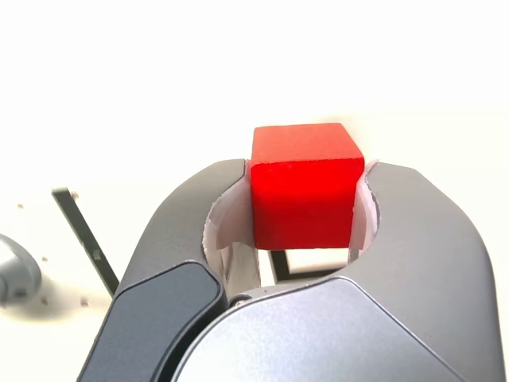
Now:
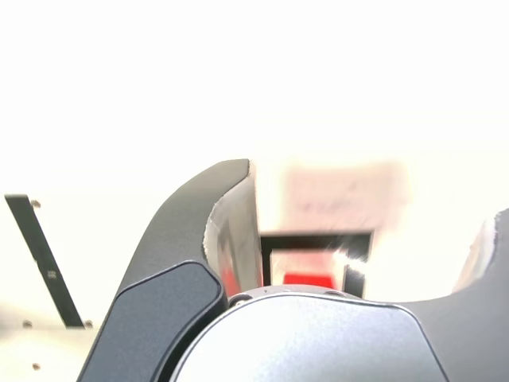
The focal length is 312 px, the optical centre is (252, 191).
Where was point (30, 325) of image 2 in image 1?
[87, 304]
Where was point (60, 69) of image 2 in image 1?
[78, 76]
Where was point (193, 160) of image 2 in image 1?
[197, 137]
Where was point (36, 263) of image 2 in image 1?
[82, 246]
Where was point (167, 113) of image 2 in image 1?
[169, 99]
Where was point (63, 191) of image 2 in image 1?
[95, 180]
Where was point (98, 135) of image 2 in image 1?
[116, 128]
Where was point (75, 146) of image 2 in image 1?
[99, 139]
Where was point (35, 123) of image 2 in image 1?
[65, 125]
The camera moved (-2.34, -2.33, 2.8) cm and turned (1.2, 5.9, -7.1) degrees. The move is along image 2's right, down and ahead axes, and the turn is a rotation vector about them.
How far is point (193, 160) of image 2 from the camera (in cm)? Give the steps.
Same point in image 1: (197, 137)
Lens distortion: small
Corrected for the turn = (197, 137) rotated by (-1.2, -5.9, 7.1) degrees = (170, 134)
Disparity in y = 134 - 160 = -26 px
Pixels from centre = 134 - 191 = -57 px
Depth = (focal length · move down - pixels from centre · move ahead) / disparity = (312 · (-2.33) - (-57) · 2.8) / (-26) = (-726.96 - (-159.6)) / (-26) = -567.36 / (-26) = 21.8 cm
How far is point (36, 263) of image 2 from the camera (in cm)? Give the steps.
Same point in image 1: (82, 246)
Lens distortion: small
Corrected for the turn = (82, 246) rotated by (-1.2, -5.9, 7.1) degrees = (31, 232)
Disparity in y = 232 - 263 = -31 px
Pixels from centre = 232 - 191 = 41 px
Depth = (focal length · move down - pixels from centre · move ahead) / disparity = (312 · (-2.33) - 41 · 2.8) / (-31) = (-726.96 - 114.8) / (-31) = -841.76 / (-31) = 27.2 cm
